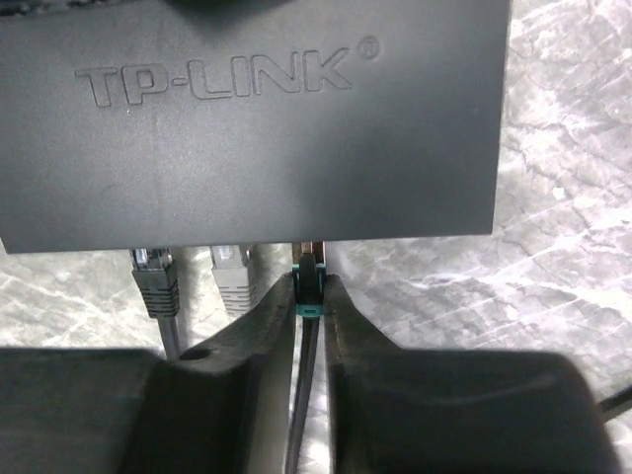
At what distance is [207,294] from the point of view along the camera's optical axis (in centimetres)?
15.9

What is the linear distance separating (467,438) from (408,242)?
0.119 meters

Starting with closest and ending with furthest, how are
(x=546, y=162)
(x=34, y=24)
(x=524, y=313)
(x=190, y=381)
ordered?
1. (x=190, y=381)
2. (x=34, y=24)
3. (x=546, y=162)
4. (x=524, y=313)

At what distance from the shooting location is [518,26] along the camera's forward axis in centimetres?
11.9

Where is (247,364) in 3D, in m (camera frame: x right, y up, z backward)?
(-0.013, -0.022, -0.064)

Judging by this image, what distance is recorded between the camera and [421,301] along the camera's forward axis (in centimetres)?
15.4

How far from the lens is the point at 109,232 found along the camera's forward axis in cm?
12.3

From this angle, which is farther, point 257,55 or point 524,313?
point 524,313

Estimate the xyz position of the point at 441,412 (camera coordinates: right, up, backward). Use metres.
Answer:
(0.009, -0.014, -0.031)

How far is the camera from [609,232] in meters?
0.140

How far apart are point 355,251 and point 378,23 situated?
3.06 inches

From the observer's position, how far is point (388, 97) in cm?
10.7

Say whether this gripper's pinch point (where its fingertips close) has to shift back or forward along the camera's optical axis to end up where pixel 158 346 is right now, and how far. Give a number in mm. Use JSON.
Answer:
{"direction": "forward", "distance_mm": 20}

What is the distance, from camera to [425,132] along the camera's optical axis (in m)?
0.109

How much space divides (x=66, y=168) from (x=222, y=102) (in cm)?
5.3

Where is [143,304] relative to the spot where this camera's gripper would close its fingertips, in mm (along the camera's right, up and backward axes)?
(-70, -11, -13)

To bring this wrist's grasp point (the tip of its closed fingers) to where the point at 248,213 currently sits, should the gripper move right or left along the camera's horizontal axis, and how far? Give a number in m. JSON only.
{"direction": "left", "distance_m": 0.018}

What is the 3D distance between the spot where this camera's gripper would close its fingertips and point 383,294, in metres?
0.030

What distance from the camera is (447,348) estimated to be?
0.528 ft

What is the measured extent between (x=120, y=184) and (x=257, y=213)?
0.042 meters

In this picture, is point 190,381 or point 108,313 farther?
point 108,313

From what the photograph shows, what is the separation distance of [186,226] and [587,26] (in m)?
0.139

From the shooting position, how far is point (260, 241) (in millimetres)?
122

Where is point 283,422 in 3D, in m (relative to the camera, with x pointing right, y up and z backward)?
(-0.011, -0.052, -0.108)

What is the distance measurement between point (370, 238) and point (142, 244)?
0.239 ft

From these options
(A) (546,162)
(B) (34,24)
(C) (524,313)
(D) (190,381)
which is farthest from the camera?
(C) (524,313)

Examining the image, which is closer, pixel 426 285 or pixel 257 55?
pixel 257 55
